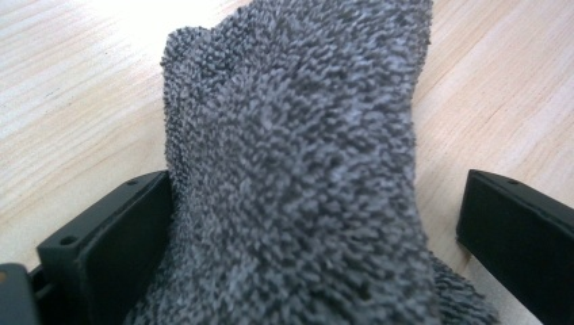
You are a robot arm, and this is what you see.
* **the point at <138, 41> depth (from camera) (centimetres):** 14.0
* **distance from the point at <146, 197> to the point at <138, 41> (centimetres):** 9.8
* **foreground pick, the point at <26, 56> vs the point at <146, 197>:** point at <146, 197>
* **far object the point at <502, 167> vs the point at <167, 18>:** point at <167, 18>
* **deeper of the point at <87, 188> and the point at <531, 203>:** point at <87, 188>
